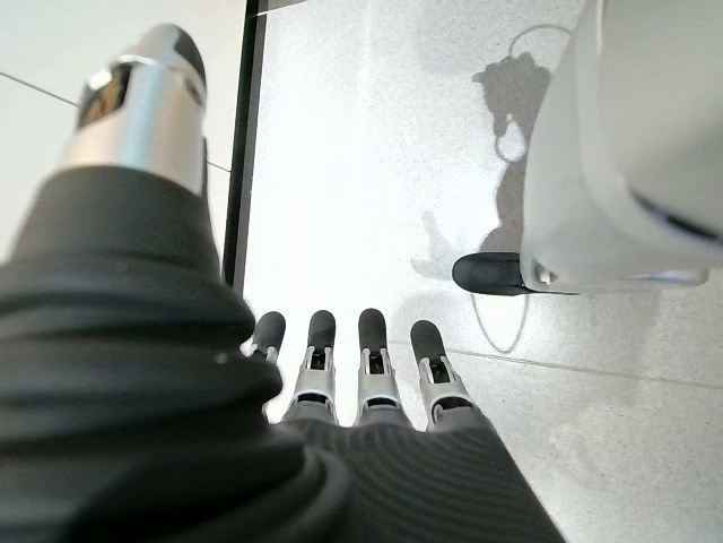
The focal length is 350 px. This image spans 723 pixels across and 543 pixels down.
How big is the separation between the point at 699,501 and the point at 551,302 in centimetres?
30.1

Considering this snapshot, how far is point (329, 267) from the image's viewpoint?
0.649 meters

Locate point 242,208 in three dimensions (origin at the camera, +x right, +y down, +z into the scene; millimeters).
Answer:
(-192, -86, 719)

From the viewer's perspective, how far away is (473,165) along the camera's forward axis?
57.9 centimetres

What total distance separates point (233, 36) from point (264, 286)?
0.476 m

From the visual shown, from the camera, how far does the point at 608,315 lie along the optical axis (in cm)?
53.1

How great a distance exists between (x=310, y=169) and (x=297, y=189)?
4.6cm

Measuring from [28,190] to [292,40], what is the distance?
1.816ft

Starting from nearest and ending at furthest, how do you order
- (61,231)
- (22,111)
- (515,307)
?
(61,231), (22,111), (515,307)

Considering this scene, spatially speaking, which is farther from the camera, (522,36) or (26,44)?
(522,36)

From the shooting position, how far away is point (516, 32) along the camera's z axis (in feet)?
1.908

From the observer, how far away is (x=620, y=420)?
20.07 inches

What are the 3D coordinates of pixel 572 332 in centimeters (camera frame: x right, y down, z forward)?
(34.8, 12.0, 54.0)

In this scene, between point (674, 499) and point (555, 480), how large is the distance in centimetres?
14.4

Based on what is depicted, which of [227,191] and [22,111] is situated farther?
[227,191]

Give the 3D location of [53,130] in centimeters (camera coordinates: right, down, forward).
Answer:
(-32.3, -13.7, 41.6)

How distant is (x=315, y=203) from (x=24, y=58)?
42.4cm

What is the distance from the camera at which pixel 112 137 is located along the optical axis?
0.063 metres

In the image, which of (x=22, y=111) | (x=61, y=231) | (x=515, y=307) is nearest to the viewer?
(x=61, y=231)

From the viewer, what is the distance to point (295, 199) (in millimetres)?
691

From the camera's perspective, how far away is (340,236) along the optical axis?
647mm

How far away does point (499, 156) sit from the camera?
0.568m

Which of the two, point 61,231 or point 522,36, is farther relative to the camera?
point 522,36
